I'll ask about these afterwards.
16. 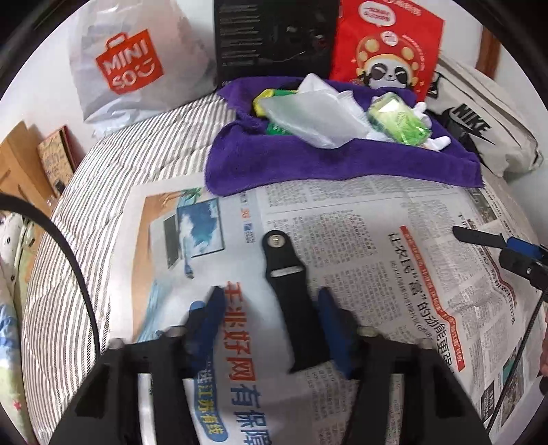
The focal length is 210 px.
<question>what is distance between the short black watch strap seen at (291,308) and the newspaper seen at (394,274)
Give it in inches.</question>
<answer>3.1 inches</answer>
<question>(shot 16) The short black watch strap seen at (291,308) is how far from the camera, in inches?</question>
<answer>4.7 inches</answer>
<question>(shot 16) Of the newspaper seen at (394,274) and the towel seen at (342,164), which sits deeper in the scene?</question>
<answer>the towel</answer>
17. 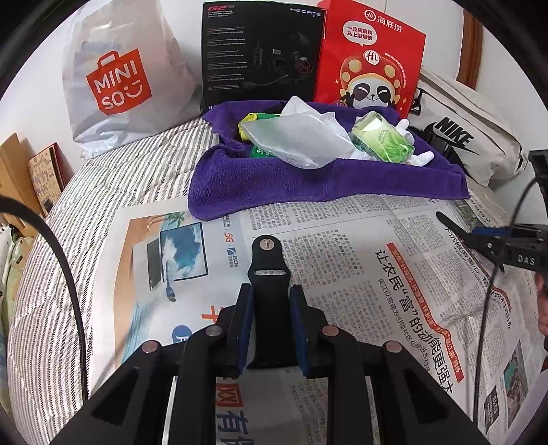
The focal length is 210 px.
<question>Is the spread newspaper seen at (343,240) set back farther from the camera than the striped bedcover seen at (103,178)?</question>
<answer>no</answer>
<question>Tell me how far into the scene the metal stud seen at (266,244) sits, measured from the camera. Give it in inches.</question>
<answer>5.9 inches</answer>
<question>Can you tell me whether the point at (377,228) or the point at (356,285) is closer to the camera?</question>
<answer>the point at (356,285)</answer>
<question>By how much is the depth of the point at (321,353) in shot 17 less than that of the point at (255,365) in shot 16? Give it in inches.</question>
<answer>1.3 inches</answer>
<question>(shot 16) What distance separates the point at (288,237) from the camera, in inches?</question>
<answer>5.8 inches</answer>
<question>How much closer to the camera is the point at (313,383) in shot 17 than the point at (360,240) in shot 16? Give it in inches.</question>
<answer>2.2 inches</answer>
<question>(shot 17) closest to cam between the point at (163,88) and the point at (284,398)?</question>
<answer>the point at (284,398)</answer>
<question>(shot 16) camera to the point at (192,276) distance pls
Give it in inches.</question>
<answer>5.1 inches</answer>
